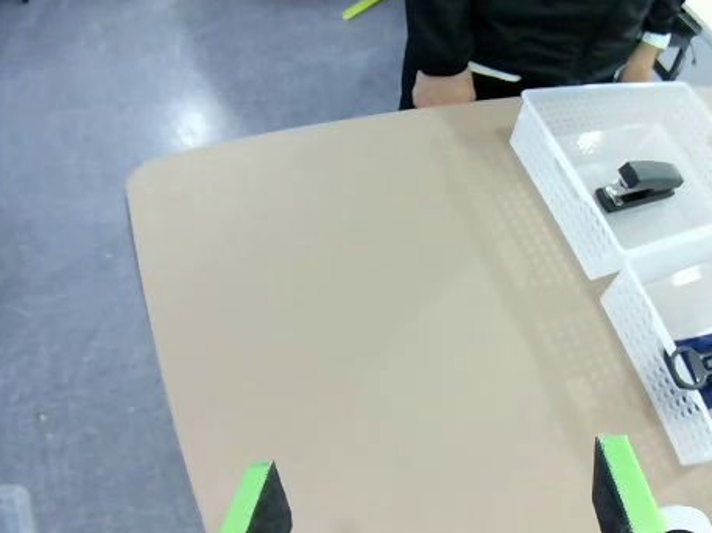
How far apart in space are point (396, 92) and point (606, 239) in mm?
1573

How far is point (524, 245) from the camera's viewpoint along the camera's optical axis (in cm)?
56.6

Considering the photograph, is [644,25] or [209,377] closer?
[209,377]

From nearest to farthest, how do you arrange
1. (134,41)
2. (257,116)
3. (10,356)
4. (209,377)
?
1. (209,377)
2. (10,356)
3. (257,116)
4. (134,41)

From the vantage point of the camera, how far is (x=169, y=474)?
48.27 inches

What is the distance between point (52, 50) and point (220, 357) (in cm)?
201.4

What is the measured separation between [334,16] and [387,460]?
81.09 inches

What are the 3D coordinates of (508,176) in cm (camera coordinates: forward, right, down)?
(60.9, 16.8, -10.1)

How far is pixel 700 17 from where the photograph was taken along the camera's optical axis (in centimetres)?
94.3

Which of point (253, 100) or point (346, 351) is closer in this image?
point (346, 351)

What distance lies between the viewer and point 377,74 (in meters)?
1.99

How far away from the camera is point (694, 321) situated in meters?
0.55

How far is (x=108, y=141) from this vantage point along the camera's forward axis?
1700 mm

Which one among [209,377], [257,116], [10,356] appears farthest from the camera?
[257,116]

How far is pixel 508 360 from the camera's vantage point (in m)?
0.50

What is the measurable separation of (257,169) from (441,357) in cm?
26.3

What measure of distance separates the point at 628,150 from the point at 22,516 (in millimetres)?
1447

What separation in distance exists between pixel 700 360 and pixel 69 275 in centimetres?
151.2

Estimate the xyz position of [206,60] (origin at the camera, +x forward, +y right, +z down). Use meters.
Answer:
(1.930, -0.551, -0.755)

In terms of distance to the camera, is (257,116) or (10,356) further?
(257,116)

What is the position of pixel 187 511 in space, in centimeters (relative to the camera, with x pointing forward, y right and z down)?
(118.8, -39.9, 56.0)

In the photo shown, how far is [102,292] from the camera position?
4.734 ft

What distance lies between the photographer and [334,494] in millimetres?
422
